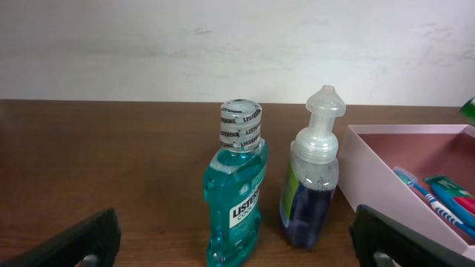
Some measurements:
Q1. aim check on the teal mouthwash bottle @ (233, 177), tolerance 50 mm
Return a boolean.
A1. True

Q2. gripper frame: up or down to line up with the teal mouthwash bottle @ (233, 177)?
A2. Down

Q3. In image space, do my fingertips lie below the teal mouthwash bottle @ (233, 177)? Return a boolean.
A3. True

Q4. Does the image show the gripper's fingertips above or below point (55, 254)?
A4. Above

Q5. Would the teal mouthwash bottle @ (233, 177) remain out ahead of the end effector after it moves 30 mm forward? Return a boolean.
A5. True

